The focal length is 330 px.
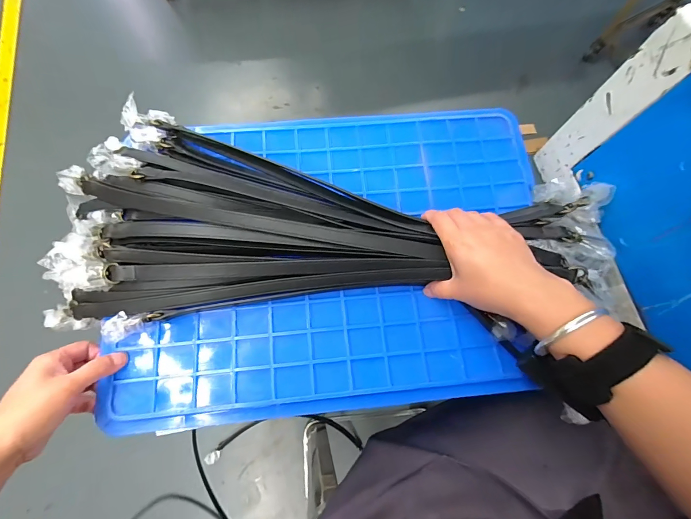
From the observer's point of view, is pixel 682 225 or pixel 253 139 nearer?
pixel 682 225

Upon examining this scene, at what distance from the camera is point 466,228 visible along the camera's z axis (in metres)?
0.32

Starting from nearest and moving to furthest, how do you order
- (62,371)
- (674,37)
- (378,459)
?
(674,37) → (62,371) → (378,459)

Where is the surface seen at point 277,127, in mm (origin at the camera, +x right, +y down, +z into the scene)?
(-88, -170, 423)

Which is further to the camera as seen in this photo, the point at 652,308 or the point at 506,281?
the point at 652,308

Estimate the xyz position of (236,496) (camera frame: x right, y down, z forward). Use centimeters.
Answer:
(-29.9, 64.9, 90.2)

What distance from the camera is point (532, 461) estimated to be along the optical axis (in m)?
0.35

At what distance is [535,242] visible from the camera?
0.34 m

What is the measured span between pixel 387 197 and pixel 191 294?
0.25m

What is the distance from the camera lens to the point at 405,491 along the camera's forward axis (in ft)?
1.10

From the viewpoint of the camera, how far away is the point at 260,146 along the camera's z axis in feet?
1.35

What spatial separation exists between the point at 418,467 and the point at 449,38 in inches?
82.64

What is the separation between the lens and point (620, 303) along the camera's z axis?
1.179ft

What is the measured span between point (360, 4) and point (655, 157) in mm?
2018

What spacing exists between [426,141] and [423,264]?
0.17m

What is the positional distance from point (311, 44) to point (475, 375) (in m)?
2.02

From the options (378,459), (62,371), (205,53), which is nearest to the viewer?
(62,371)

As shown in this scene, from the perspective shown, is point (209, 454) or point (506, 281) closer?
point (506, 281)

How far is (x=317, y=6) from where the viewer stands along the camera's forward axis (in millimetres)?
1787

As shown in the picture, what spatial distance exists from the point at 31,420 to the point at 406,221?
379 millimetres

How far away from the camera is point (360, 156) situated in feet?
1.36

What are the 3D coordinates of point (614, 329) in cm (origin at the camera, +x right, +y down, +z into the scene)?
(18.6, 4.8, 22.7)

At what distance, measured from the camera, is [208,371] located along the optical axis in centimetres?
34.2
